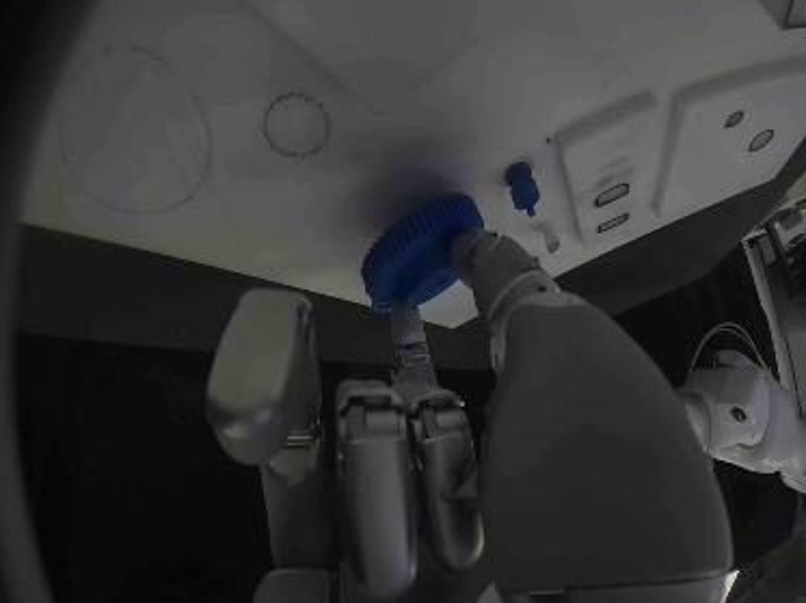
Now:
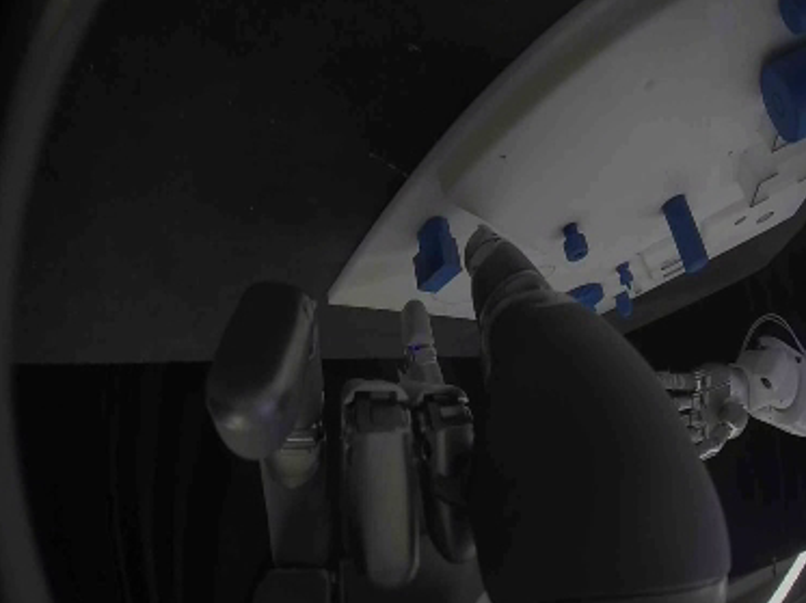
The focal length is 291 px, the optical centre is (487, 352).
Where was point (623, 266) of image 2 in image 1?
[518, 169]
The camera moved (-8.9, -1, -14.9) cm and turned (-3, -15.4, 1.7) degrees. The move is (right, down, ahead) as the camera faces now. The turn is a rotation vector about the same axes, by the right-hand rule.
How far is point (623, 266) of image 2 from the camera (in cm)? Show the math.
Same point in image 1: (518, 169)
Lens distortion: too large to triangulate
Estimated depth ≈ 26.5 cm
